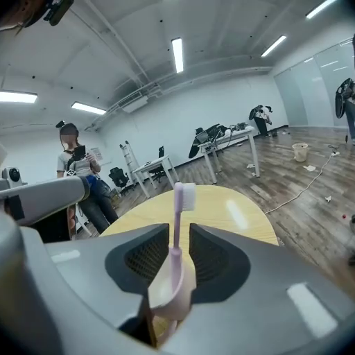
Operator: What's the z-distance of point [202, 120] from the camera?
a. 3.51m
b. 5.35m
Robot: a
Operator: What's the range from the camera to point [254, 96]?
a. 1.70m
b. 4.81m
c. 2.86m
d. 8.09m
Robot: c
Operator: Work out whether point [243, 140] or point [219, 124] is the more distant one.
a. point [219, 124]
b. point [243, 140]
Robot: b
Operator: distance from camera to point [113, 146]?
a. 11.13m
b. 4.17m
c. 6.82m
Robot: b
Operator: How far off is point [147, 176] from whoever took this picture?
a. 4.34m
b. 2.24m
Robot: a
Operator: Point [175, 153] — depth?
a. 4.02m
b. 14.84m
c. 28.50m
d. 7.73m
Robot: a
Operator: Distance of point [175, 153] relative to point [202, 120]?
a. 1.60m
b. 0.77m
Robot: a
